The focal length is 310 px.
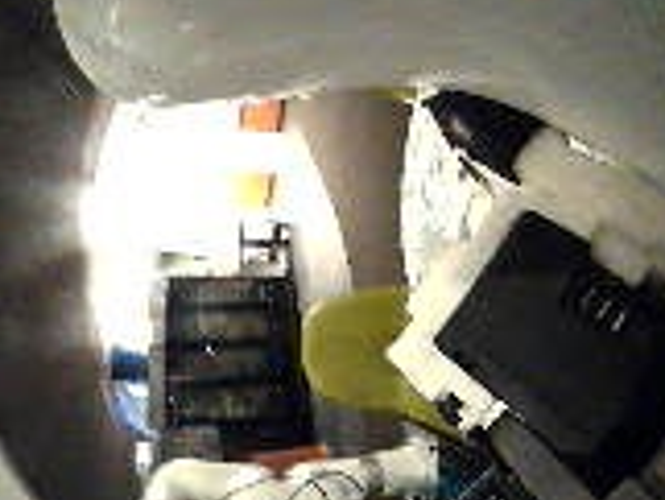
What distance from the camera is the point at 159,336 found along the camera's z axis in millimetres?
3199

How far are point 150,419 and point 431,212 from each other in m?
3.519

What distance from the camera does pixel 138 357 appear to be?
3155mm

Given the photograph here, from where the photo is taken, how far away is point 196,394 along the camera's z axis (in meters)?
3.200

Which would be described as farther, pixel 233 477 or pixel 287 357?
pixel 287 357

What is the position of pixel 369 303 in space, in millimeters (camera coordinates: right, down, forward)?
(138, 195, 1153)

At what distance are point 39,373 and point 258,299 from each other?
271.4 centimetres

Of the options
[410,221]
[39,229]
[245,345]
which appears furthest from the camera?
[245,345]

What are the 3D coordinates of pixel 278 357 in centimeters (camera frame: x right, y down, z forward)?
(-66.4, 130.5, 369.4)

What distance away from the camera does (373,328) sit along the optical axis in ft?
3.773

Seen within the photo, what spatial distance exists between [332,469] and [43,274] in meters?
2.221

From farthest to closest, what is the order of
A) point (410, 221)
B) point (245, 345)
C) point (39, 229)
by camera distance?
point (245, 345) → point (39, 229) → point (410, 221)

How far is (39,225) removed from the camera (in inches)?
61.14

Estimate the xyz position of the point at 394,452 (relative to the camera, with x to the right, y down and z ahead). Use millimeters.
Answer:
(148, 455, 618)

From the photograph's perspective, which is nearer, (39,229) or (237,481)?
(237,481)

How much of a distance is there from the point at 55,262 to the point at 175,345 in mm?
1892

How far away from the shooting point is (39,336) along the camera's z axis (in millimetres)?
1514

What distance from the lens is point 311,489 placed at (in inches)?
17.53

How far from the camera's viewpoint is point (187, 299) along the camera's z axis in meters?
3.711

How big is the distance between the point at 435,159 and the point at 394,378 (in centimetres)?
84.4

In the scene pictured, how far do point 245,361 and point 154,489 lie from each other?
11.043ft

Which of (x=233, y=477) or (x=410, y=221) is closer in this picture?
(x=233, y=477)

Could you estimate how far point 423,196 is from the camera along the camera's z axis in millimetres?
635
